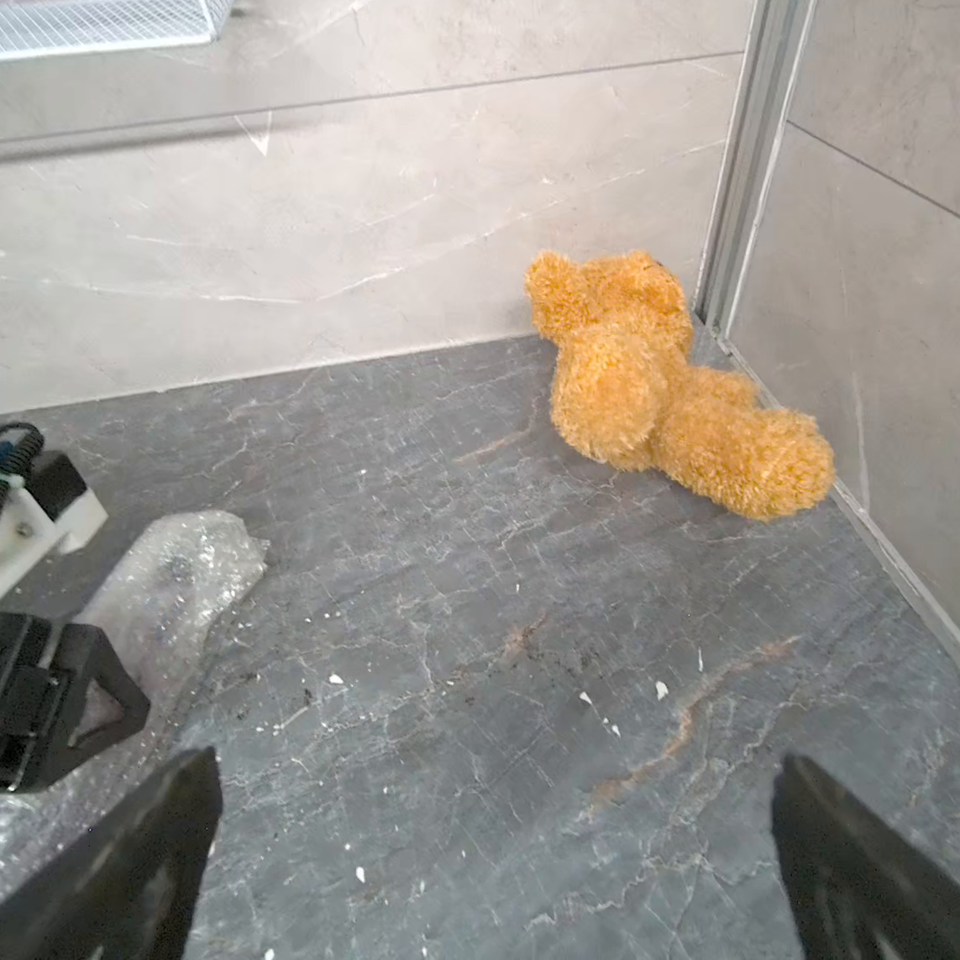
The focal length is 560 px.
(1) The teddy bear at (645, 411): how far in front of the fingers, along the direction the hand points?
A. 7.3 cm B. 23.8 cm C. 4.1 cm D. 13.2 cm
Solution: B
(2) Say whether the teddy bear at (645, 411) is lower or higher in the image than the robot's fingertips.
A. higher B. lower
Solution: A
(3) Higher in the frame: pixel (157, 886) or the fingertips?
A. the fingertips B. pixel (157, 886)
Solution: A
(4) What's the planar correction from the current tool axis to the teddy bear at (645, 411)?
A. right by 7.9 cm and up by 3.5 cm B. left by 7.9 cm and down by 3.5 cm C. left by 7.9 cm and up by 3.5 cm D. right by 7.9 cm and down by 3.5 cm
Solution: D
